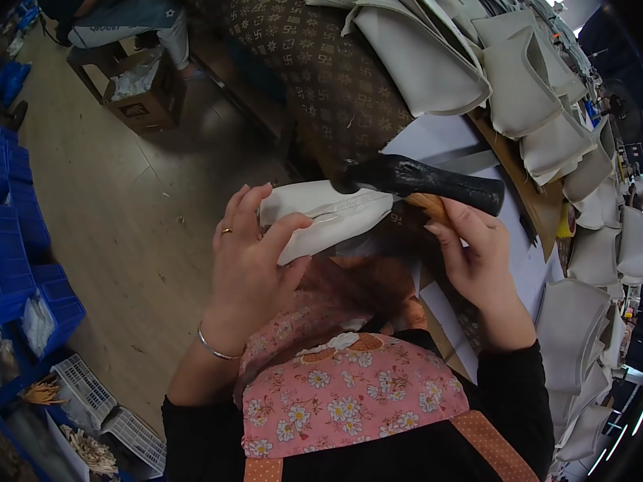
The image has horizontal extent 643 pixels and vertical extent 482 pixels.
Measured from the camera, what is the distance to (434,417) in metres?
0.17

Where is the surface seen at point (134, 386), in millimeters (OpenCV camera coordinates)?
(-1030, 816, 898)

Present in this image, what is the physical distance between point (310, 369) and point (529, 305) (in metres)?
0.54

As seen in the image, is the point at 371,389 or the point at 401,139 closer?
the point at 371,389

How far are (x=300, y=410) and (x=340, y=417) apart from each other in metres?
0.04

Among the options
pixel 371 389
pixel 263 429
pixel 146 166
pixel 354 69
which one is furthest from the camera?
pixel 146 166

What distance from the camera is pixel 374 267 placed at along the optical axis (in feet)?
1.97

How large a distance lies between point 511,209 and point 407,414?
1.437ft

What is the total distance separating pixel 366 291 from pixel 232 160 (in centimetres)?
79.9

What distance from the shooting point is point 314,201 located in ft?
0.87

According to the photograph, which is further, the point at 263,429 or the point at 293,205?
the point at 293,205

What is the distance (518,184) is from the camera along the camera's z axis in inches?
13.77

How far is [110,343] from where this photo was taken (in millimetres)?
874

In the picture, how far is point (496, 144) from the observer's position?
0.34 m

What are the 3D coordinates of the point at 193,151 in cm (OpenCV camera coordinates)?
(-56.5, -40.5, 94.1)

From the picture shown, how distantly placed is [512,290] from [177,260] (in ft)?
3.65

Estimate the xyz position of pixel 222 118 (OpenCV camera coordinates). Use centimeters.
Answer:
(-44.4, -56.4, 96.0)

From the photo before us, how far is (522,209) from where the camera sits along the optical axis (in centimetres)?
39.9

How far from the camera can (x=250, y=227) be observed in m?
0.22

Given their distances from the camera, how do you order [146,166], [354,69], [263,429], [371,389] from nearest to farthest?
[263,429] < [371,389] < [354,69] < [146,166]

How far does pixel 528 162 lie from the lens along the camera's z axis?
320 millimetres

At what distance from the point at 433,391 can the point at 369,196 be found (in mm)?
229
